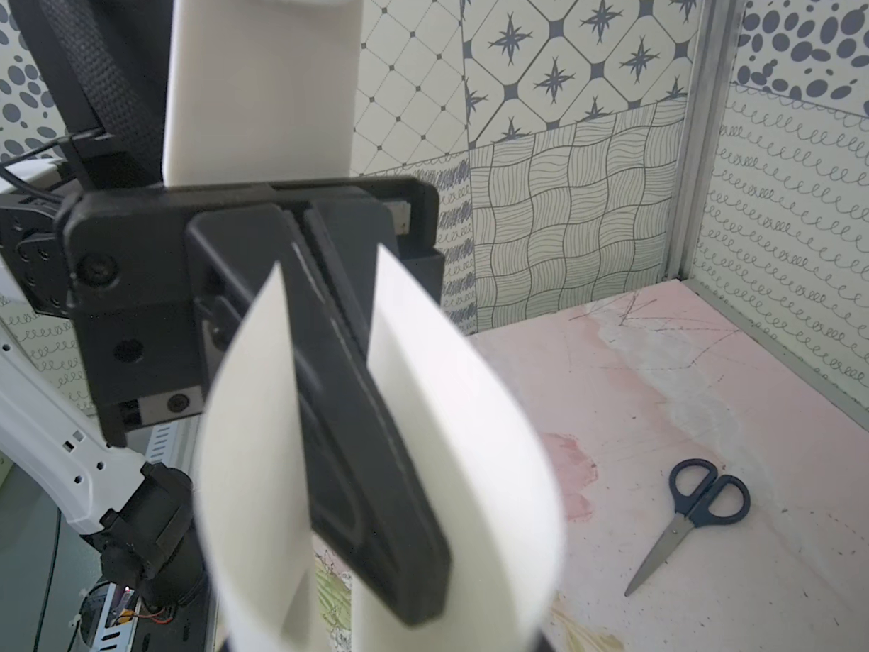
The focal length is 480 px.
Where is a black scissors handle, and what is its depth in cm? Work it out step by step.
Pixel: (692, 504)
Edges: (691, 522), (719, 475)
Span in the image = √((719 − 691)² + (522 − 475)²) = 55 px
Physical span ≈ 5.6 cm
Depth = focal length × physical span / span in the image = 480 × 5.6 / 55 = 48.9 cm
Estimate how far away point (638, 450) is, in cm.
53.7
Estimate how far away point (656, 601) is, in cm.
42.1
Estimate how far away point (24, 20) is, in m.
0.17
